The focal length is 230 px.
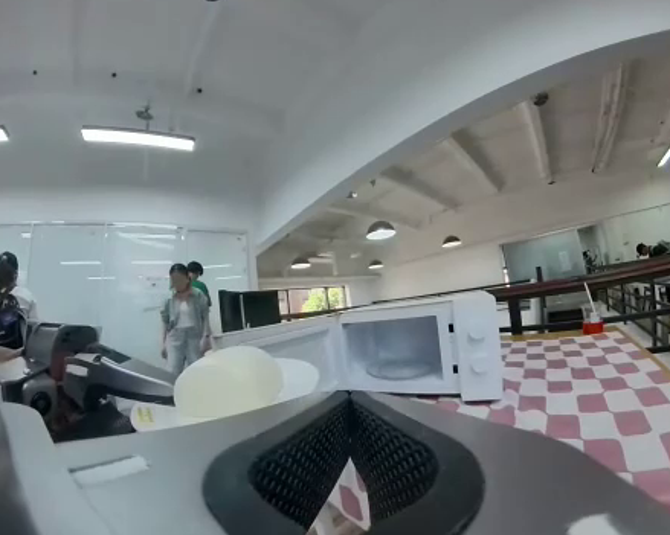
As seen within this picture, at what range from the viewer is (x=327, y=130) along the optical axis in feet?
7.440

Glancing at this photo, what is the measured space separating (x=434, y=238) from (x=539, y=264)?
2.597 metres

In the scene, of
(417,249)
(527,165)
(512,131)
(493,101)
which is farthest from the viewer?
(417,249)

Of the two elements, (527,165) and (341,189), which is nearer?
(341,189)

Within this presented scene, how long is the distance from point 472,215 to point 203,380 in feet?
19.938

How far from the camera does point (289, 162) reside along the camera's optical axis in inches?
113.01

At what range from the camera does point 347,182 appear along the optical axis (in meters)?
2.083

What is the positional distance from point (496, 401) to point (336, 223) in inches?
209.55

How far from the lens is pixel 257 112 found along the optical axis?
9.042 feet

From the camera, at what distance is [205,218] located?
10.568ft

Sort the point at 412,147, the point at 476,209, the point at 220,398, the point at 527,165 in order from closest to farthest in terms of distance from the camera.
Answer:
the point at 220,398
the point at 412,147
the point at 527,165
the point at 476,209

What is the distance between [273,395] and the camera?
0.556ft

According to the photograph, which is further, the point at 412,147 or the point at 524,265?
the point at 524,265

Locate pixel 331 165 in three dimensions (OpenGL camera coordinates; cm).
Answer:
(-3.9, 102.0, -219.7)

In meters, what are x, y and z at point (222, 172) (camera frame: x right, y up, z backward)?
(-1.832, 1.525, -3.420)

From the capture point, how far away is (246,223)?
140.05 inches

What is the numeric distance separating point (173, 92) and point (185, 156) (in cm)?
108.3

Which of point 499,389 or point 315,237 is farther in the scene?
point 315,237

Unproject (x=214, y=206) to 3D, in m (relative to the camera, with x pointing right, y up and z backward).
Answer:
(-1.860, 0.940, -3.314)

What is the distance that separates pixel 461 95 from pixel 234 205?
10.964 ft

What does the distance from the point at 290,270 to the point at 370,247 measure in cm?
216.2

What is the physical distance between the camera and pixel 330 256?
19.368 feet

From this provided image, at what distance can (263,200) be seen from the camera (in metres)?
3.516
